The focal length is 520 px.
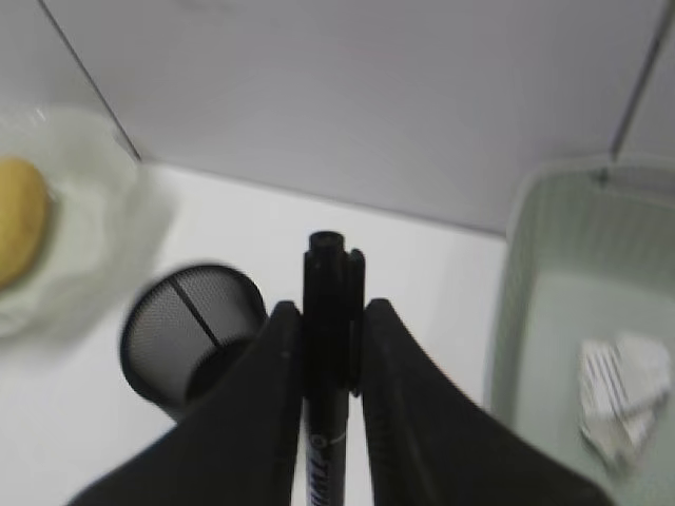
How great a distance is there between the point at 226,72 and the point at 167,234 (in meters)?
0.129

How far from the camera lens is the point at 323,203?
0.392 metres

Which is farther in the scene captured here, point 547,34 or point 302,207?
point 302,207

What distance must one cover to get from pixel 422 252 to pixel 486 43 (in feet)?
0.472

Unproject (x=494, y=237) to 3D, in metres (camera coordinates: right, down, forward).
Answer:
(0.108, 0.003, 0.362)

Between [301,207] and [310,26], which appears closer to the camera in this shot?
[310,26]

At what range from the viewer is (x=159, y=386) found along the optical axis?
0.970ft

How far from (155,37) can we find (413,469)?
0.370 metres

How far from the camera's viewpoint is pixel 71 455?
0.321m

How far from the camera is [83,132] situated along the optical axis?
0.434 meters

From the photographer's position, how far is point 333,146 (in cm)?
39.6

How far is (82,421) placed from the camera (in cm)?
33.1

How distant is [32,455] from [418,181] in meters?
0.313

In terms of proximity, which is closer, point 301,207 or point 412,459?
point 412,459

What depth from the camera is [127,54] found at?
38.9 centimetres

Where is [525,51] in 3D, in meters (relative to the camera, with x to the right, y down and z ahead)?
(0.098, -0.096, 0.274)

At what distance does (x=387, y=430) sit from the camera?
86 mm

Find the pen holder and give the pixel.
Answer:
(190, 337)
